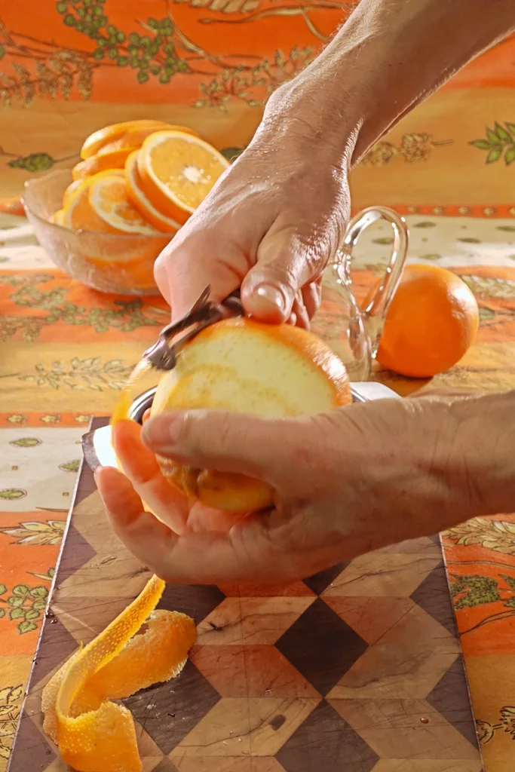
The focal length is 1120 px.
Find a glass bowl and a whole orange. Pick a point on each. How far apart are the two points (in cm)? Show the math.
Glass bowl: at (89, 246), depth ≈ 77.6 cm
Whole orange: at (427, 323), depth ≈ 72.7 cm
Offset across the image ≈ 23.4 cm
Depth offset = 77.6 - 72.7 = 4.9 cm
Total distance = √(offset across the image² + depth offset²) = √(23.4² + 4.9²) = 23.9 cm
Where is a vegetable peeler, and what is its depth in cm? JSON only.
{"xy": [191, 327], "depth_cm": 54.7}
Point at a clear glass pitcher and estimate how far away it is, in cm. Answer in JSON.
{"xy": [344, 303], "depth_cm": 71.4}
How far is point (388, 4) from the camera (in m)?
0.633
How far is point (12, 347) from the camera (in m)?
0.785
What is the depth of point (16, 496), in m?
0.662
